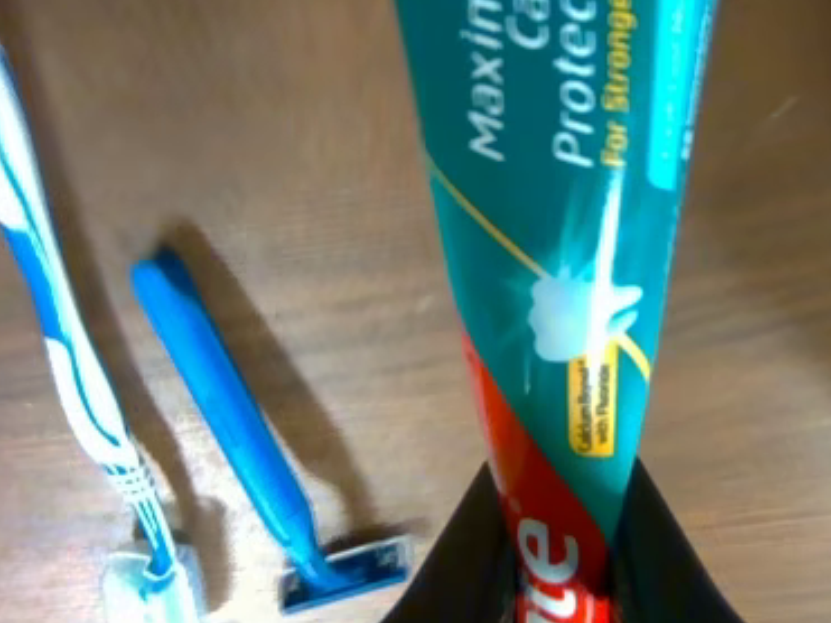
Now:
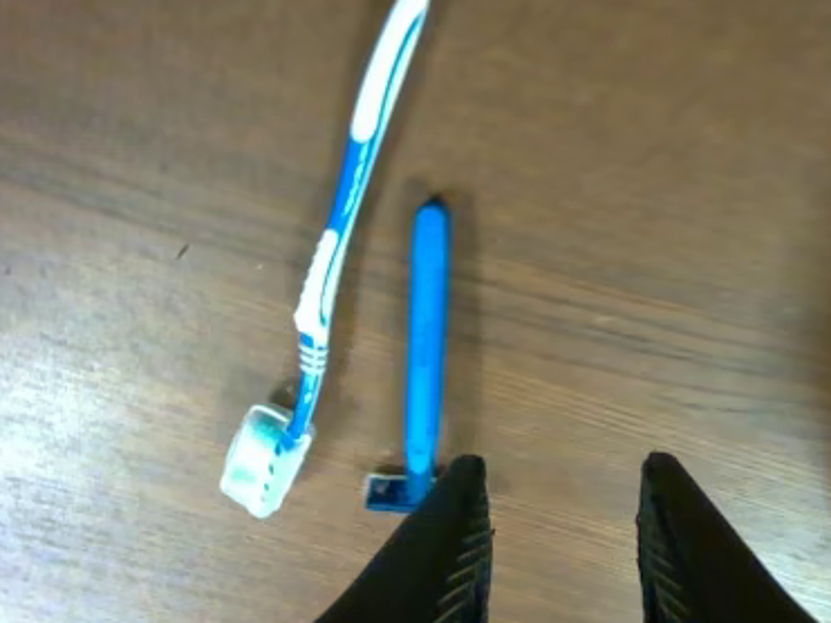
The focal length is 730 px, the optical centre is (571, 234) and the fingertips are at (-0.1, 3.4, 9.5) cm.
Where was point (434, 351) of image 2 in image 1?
[241, 422]
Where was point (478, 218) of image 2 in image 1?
[214, 248]
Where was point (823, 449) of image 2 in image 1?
[783, 339]
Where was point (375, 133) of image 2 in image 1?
[27, 211]
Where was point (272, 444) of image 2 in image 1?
[136, 592]
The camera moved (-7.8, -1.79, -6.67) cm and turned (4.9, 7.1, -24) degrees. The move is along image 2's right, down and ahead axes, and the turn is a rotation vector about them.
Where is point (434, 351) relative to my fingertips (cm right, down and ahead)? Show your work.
In image 1: (241, 422)
Lens distortion: small
Without the rotation = (241, 422) rotated by (-4.9, -7.1, 24) degrees = (52, 319)
Disparity in x = 52 − 434 = -382 px
Pixels from centre = 52 − 571 = -519 px
Depth = (focal length × move right − pixels from centre × move ahead) ÷ disparity = (730 × (-7.8) − (-519) × (-6.67)) ÷ (-382) = (-5694 − 3461.73) ÷ (-382) = -9155.73 ÷ (-382) = 24.0 cm
Right of the camera = (x − centre x) × depth ÷ focal length = (434 − 571) × 24.0 ÷ 730 = -4.5 cm
Down from the camera = (y − centre y) × depth ÷ focal length = (351 − 234) × 24.0 ÷ 730 = 3.8 cm
From the fingertips = (right, down, depth) − fingertips = (-4.5, 3.8, 24.0) − (-0.1, 3.4, 9.5) = (-4.4, 0.4, 14.5) cm
Would closing now pinch that exact spot? no
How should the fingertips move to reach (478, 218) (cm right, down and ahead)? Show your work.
In image 1: (214, 248)
Lens distortion: small
Without the rotation = (214, 248) rotated by (-4.9, -7.1, 24) degrees = (113, 136)
Disparity in x = 113 − 478 = -365 px
Pixels from centre = 113 − 571 = -458 px
Depth = (focal length × move right − pixels from centre × move ahead) ÷ disparity = (730 × (-7.8) − (-458) × (-6.67)) ÷ (-365) = (-5694 − 3054.86) ÷ (-365) = -8748.86 ÷ (-365) = 24.0 cm
Right of the camera = (x − centre x) × depth ÷ focal length = (478 − 571) × 24.0 ÷ 730 = -3.1 cm
Down from the camera = (y − centre y) × depth ÷ focal length = (218 − 234) × 24.0 ÷ 730 = -0.5 cm
From the fingertips = (right, down, depth) − fingertips = (-3.1, -0.5, 24.0) − (-0.1, 3.4, 9.5) = (-3.0, -3.9, 14.5) cm
Would closing now pinch that exact spot? no
